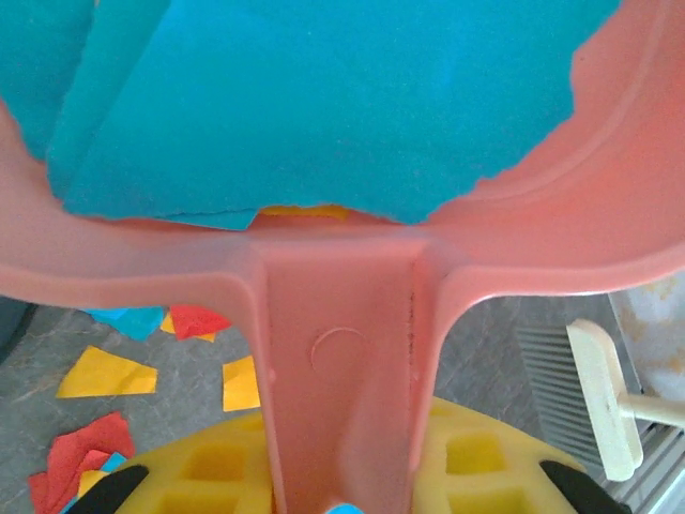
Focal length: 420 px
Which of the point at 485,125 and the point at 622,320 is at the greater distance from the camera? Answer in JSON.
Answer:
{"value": "point at 622,320"}
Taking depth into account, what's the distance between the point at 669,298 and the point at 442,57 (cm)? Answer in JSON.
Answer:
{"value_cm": 79.8}
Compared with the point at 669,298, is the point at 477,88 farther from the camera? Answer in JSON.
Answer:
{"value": false}
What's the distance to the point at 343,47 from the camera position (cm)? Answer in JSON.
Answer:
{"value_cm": 7.6}
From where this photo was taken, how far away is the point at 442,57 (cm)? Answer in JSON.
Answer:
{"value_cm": 7.8}
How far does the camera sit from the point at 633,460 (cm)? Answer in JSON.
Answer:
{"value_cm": 38.8}
